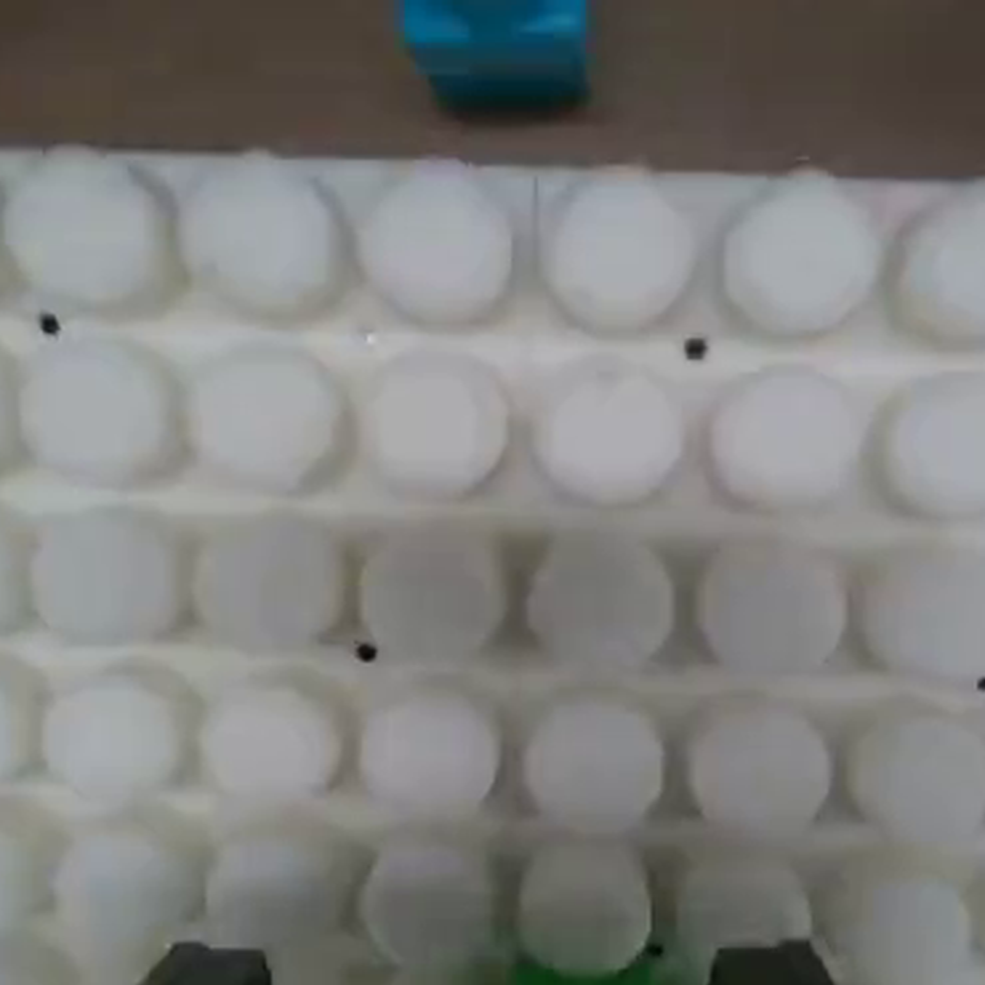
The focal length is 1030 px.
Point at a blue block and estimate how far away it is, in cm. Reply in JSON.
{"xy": [496, 49], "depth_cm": 17.5}
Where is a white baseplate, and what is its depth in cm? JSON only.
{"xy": [421, 568], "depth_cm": 19.1}
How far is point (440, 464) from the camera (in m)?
0.19
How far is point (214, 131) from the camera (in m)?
0.21
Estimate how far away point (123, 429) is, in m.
0.19
